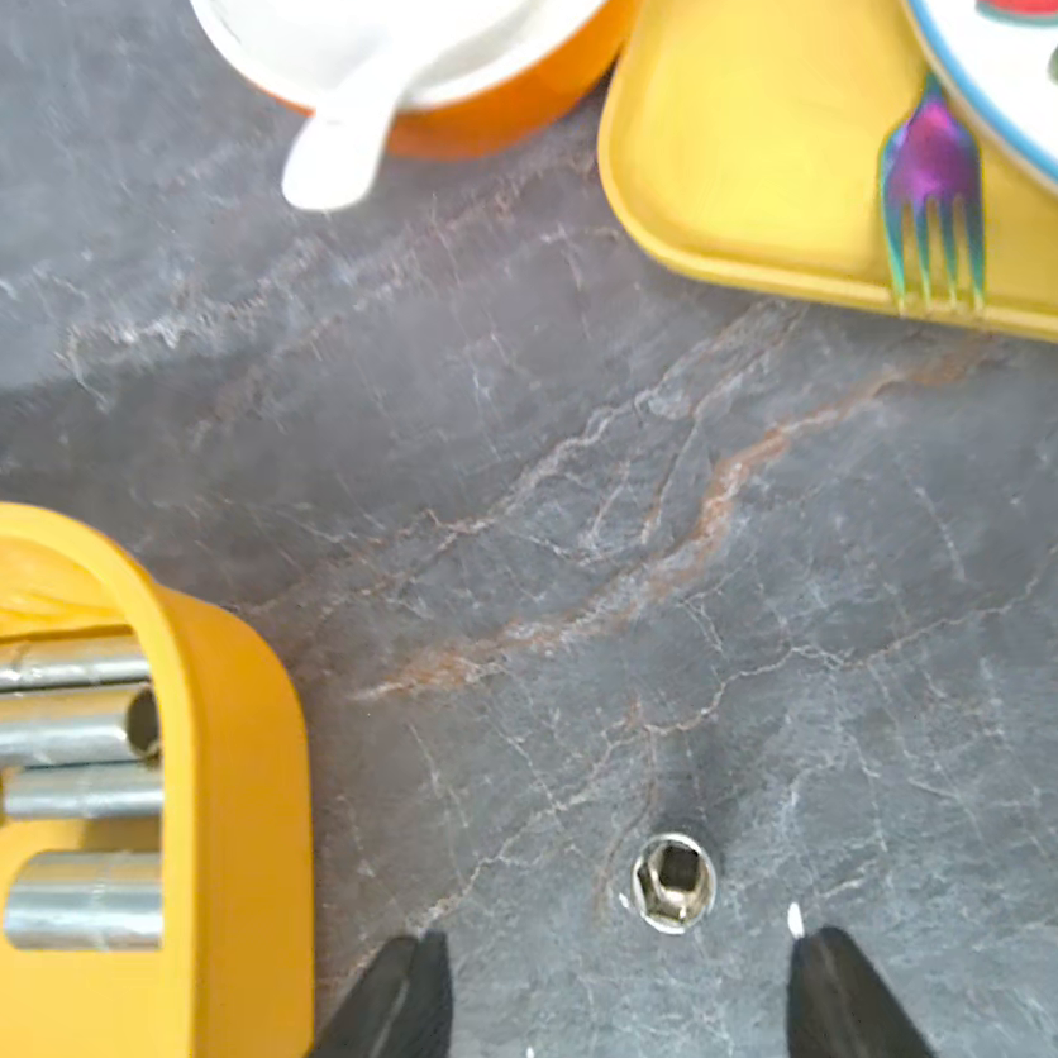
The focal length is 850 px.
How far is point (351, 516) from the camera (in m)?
0.220
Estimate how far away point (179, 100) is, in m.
0.263
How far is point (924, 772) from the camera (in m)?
0.183
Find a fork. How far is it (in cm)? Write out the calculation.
Location: (932, 152)
Opposite edges: (883, 197), (981, 193)
Apparent span = sqrt((981 - 883)^2 + (197 - 193)^2) = 98 px
Real span ≈ 2.3 cm
Distance from the camera = focal length * real span / apparent span = 850 * 2.3 / 98 = 19.9 cm
